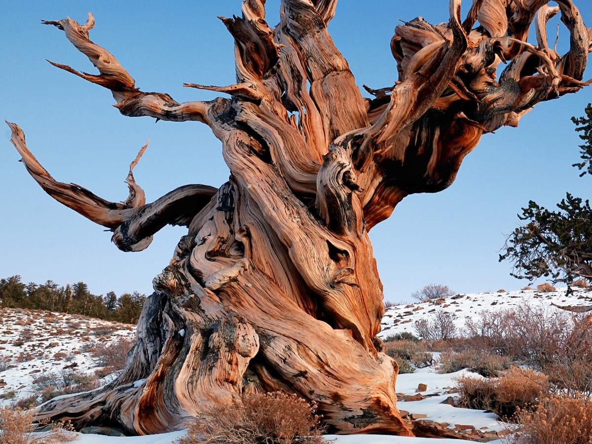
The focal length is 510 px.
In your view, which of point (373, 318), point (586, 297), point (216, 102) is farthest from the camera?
point (586, 297)

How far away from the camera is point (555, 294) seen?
21234 millimetres

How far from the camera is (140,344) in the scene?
579 cm

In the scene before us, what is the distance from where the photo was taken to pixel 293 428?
3.43 metres

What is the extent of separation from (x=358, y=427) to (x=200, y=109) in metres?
4.23

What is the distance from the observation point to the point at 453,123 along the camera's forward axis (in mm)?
6184

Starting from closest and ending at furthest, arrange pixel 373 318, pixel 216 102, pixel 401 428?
pixel 401 428
pixel 373 318
pixel 216 102

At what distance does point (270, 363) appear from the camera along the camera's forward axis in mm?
4727

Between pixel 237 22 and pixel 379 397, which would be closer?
pixel 379 397

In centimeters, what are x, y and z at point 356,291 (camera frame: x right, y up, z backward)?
(63, -72, -530)

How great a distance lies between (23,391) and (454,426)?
877 cm

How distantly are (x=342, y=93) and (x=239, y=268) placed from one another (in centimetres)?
276

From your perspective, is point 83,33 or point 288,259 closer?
point 288,259

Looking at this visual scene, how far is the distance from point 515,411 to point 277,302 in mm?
2450

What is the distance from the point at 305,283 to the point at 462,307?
17.4 metres

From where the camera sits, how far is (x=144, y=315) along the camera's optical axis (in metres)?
5.91

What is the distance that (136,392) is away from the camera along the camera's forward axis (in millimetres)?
4871

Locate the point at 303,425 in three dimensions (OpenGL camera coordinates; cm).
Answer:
(5, -137, -347)

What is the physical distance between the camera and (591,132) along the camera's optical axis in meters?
9.42

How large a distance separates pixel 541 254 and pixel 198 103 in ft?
23.4

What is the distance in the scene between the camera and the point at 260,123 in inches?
236

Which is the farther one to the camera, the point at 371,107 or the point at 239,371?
the point at 371,107

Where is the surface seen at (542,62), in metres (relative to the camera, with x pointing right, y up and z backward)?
(2.88, 1.86, -5.98)
